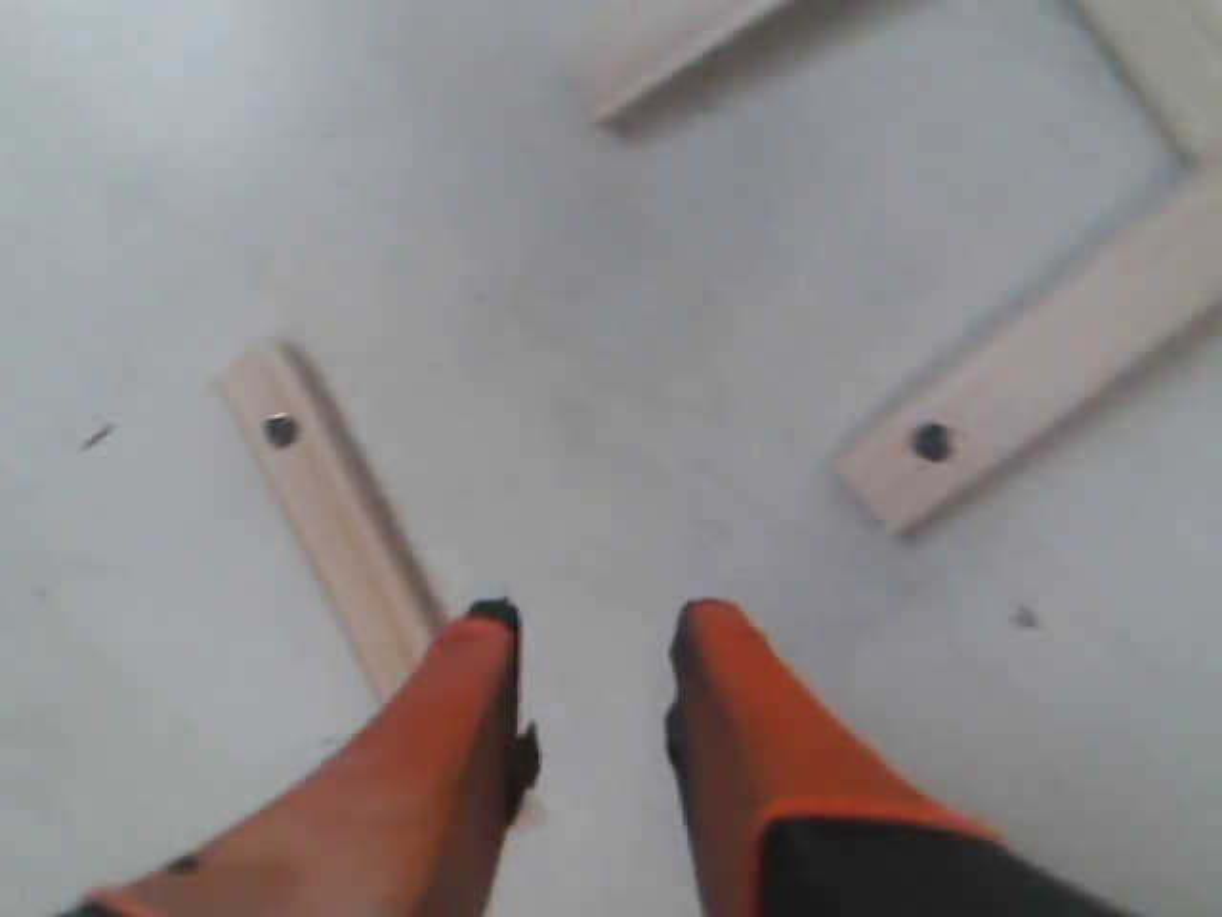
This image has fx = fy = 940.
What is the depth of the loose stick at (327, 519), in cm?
22.3
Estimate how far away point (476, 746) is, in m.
0.087
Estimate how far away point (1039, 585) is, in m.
0.184
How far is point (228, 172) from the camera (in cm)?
21.0
